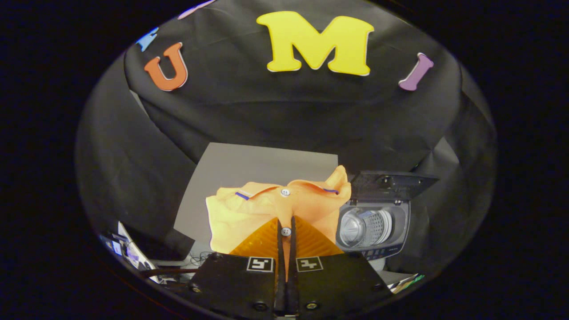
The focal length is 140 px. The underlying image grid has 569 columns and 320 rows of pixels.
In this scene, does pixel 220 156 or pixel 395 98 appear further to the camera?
pixel 395 98

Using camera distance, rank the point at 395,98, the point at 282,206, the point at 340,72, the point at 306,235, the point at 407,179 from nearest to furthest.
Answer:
the point at 306,235 → the point at 282,206 → the point at 407,179 → the point at 340,72 → the point at 395,98

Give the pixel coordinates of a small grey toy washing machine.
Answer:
(373,231)

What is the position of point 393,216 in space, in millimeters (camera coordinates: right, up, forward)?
(489, -293, 484)

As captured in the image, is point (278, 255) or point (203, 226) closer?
point (278, 255)

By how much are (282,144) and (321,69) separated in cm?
60.5

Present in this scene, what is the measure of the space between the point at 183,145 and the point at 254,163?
0.937m

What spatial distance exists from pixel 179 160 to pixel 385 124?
4.742ft

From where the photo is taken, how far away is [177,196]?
899 mm

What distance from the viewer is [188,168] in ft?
3.317

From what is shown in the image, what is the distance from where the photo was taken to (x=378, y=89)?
438 millimetres

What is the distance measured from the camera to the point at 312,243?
86 mm

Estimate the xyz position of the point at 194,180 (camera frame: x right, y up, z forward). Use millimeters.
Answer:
(-238, -54, 303)

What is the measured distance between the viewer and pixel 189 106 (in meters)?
0.566

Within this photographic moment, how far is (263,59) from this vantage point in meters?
0.356

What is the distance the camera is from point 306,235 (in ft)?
0.322

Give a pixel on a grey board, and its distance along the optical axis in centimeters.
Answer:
(249,166), 32.1 centimeters

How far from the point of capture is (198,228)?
23.3cm

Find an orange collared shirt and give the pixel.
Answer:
[249, 213]

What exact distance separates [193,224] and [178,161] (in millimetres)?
923
